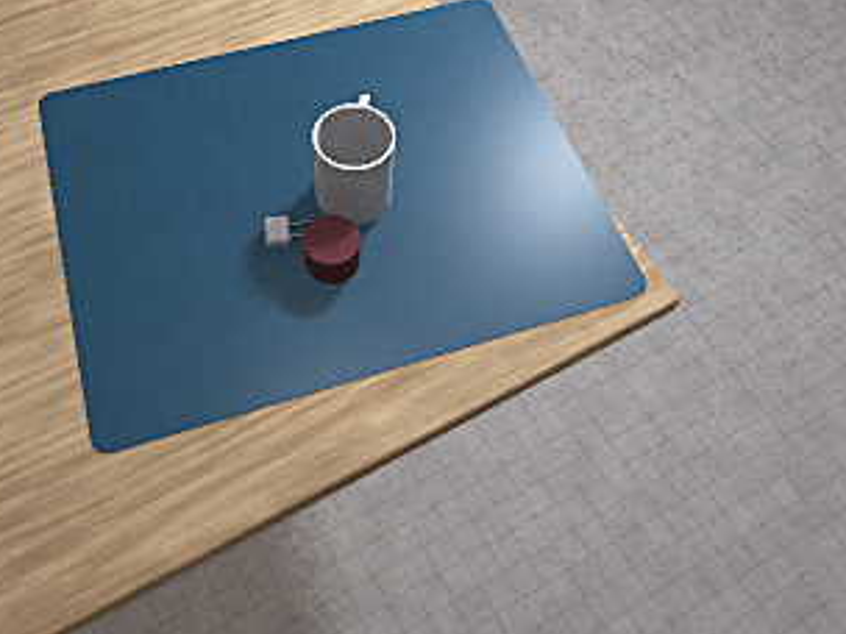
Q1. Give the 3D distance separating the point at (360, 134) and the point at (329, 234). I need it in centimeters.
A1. 10.8

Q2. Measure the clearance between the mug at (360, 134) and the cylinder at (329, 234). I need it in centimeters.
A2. 1.4

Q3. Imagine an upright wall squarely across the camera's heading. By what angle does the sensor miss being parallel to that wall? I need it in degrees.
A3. 64

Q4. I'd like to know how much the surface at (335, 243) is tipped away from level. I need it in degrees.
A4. 0

